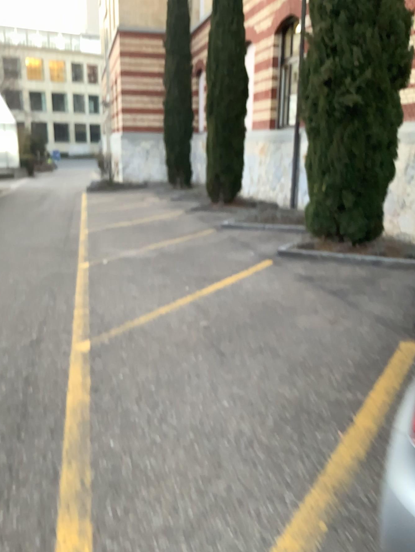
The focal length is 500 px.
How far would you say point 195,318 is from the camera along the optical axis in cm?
473

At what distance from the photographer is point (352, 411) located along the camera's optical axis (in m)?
2.96

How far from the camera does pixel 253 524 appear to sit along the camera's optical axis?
6.82ft

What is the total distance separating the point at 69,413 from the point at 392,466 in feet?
6.91

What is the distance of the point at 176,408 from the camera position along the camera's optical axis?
3021 millimetres

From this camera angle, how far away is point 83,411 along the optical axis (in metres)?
3.02

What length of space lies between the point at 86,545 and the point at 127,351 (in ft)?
6.61

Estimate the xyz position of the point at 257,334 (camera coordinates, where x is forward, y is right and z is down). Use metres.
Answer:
(4.29, 0.43, 0.51)

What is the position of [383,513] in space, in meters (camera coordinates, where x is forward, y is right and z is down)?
(1.41, 0.50, 0.67)

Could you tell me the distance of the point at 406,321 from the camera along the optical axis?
4.63 m

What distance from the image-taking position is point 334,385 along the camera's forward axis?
3.32 meters

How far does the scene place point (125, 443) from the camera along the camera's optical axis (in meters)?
2.66

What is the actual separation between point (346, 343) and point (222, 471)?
1998 mm

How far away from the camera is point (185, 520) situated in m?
2.11

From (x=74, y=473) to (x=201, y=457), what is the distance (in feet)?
2.05

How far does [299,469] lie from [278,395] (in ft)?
2.48

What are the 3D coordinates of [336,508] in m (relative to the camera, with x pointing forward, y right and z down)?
(2.14, 0.55, 1.00)

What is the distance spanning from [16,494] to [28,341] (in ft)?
6.70
